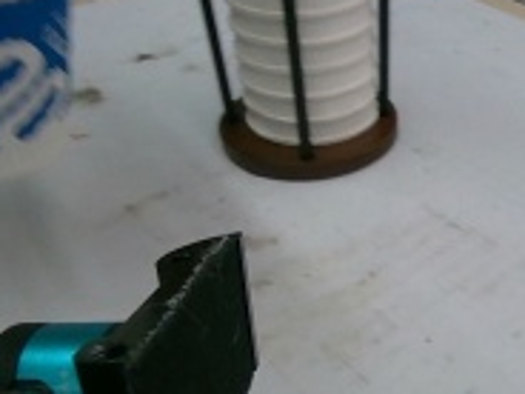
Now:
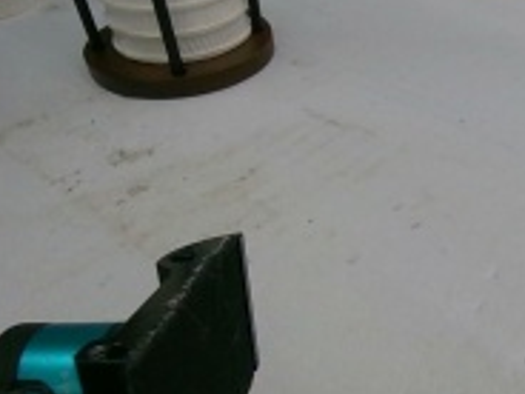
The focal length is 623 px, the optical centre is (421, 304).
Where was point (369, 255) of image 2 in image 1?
[486, 388]
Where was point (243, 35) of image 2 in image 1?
[371, 120]
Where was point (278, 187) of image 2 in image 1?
[397, 295]
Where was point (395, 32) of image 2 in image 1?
[517, 124]
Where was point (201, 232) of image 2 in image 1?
[321, 340]
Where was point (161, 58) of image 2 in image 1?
[291, 141]
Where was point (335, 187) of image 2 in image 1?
[453, 302]
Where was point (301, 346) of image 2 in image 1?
out of view
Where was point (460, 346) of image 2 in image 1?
out of view
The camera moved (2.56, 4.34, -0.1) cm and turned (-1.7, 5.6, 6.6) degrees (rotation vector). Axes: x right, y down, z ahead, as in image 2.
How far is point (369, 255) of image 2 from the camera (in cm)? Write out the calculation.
In image 1: (486, 388)
Lens distortion: small
With the camera's turn undone = (486, 388) rotated by (1.7, -5.6, -6.6) degrees = (433, 364)
Shift in y = 364 - 255 = 109 px
Pixels from centre = 364 - 304 = 60 px
Depth = (focal length * move down - pixels from centre * move ahead) / shift = (623 * 4.34 - 60 * (-0.1)) / 109 = (2703.82 - (-6)) / 109 = 2709.82 / 109 = 24.9 cm
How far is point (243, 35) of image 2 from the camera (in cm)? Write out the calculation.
In image 1: (371, 120)
Lens distortion: small
With the camera's turn undone = (371, 120) rotated by (1.7, -5.6, -6.6) degrees = (286, 108)
Shift in y = 108 - 35 = 73 px
Pixels from centre = 108 - 304 = -196 px
Depth = (focal length * move down - pixels from centre * move ahead) / shift = (623 * 4.34 - (-196) * (-0.1)) / 73 = (2703.82 - 19.6) / 73 = 2684.22 / 73 = 36.8 cm
